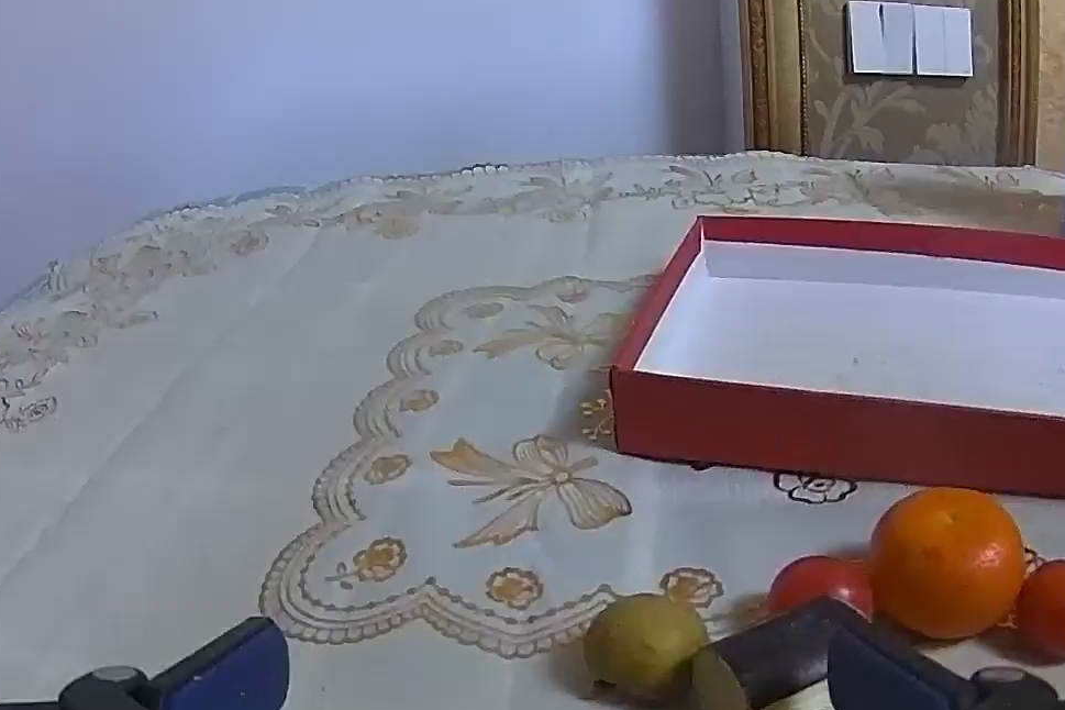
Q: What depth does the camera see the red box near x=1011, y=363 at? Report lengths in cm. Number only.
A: 32.6
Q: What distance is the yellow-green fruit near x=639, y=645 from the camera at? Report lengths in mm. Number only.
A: 187
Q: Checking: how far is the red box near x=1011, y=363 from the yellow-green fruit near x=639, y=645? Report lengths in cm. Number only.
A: 24.4
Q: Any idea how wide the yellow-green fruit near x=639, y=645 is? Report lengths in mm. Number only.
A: 25
